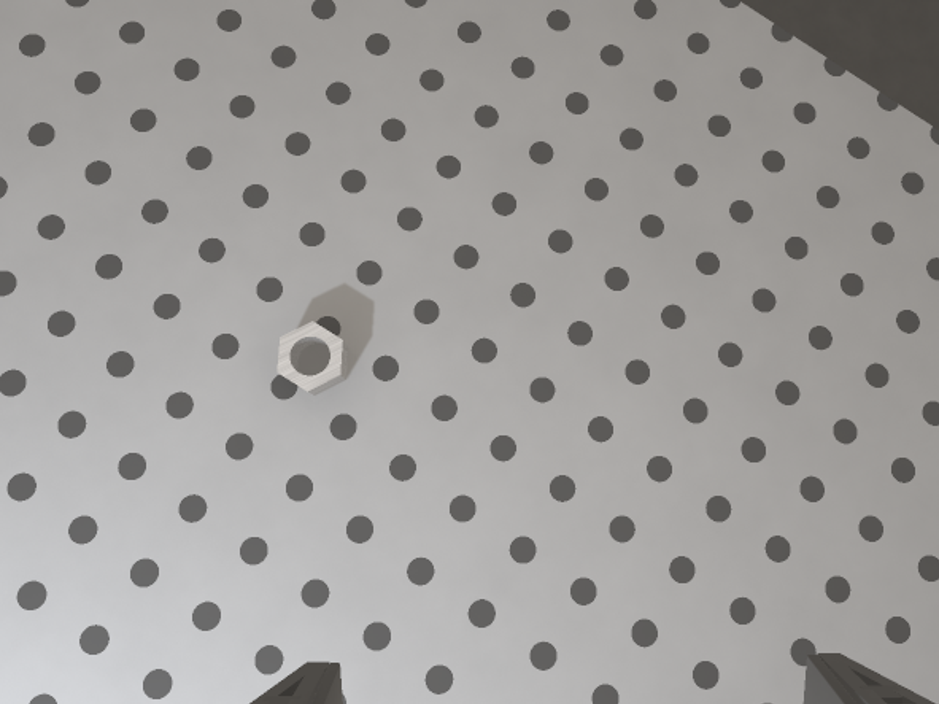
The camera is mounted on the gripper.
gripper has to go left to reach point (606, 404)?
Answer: no
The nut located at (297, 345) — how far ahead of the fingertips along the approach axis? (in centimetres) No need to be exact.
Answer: 30 centimetres
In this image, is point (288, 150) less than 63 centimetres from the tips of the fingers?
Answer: yes
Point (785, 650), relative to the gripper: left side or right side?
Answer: right
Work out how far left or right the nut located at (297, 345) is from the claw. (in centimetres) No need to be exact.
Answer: 14 centimetres left
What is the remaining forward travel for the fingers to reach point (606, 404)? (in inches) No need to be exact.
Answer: 12 inches
